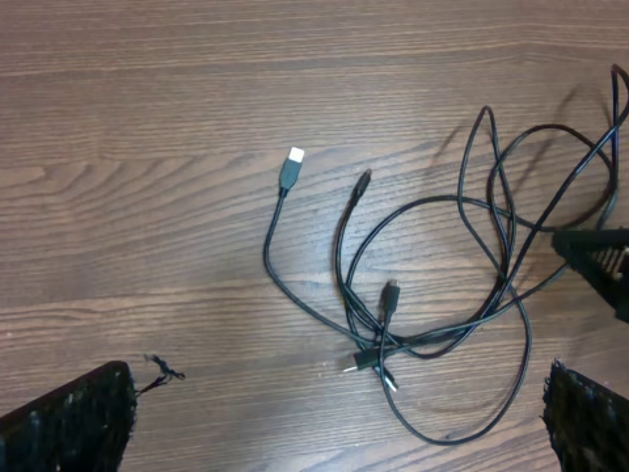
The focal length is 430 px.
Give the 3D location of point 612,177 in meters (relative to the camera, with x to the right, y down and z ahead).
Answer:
(0.320, -0.063, 0.431)

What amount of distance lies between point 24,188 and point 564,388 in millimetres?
452

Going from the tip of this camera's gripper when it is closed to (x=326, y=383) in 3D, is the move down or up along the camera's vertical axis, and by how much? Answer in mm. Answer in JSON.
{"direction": "down", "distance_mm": 103}

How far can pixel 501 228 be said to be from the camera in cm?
41.8

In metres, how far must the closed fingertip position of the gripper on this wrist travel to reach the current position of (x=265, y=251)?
0.314

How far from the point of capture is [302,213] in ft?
1.351

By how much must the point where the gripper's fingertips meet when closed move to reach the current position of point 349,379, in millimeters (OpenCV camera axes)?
(27, 101, 302)

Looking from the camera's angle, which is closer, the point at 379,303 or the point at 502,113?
the point at 379,303

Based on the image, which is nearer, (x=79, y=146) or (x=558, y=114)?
(x=79, y=146)

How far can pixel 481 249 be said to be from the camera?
417mm

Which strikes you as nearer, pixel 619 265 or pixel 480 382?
pixel 619 265

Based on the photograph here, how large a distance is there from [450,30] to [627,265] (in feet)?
0.955

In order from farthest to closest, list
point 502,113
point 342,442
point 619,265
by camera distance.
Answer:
point 502,113
point 342,442
point 619,265

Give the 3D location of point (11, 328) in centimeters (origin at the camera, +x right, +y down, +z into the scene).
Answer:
(-26.4, 8.1, 38.9)

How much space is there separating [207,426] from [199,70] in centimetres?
33.4

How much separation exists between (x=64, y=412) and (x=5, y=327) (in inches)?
15.28

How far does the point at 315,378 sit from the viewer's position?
0.396 metres

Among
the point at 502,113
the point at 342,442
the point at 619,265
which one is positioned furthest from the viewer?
the point at 502,113

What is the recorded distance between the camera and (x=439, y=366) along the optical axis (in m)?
0.402

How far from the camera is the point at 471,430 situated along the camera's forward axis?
397 mm

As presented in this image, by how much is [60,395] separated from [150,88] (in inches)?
15.61

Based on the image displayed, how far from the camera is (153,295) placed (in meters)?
0.397

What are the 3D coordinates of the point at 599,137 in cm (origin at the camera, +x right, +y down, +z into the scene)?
(30.8, -10.7, 43.6)

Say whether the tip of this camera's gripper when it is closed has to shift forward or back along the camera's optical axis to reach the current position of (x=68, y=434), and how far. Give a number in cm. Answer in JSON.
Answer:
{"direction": "back", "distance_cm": 1.8}

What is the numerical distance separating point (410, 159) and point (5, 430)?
39.9 centimetres

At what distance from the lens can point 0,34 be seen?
1.368 ft

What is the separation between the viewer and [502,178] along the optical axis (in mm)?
425
